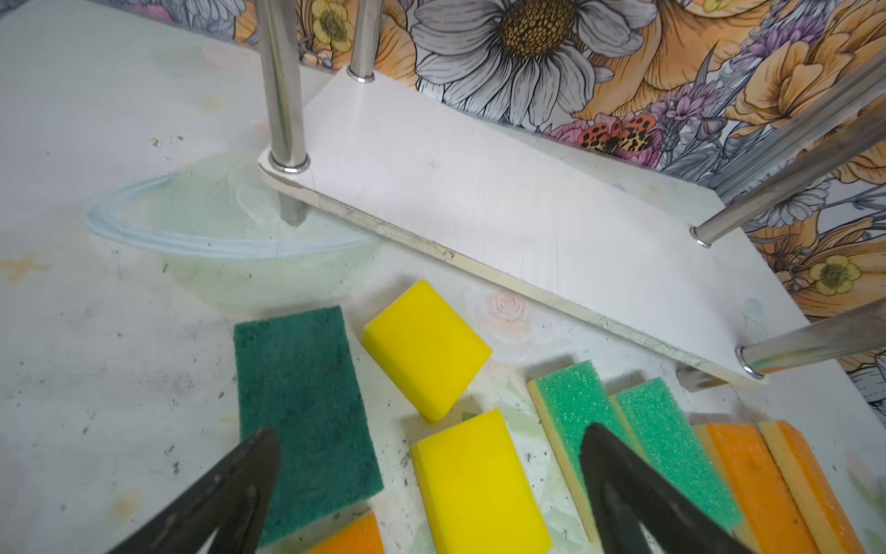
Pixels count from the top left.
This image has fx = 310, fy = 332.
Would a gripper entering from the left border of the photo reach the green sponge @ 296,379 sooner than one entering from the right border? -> yes
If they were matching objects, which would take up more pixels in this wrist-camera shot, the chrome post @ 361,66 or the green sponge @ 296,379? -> the green sponge
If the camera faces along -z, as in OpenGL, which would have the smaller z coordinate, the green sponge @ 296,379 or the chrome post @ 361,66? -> the chrome post
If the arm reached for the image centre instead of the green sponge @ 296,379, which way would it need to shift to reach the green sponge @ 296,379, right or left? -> left
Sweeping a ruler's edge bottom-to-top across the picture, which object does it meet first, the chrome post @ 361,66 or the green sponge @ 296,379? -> the green sponge
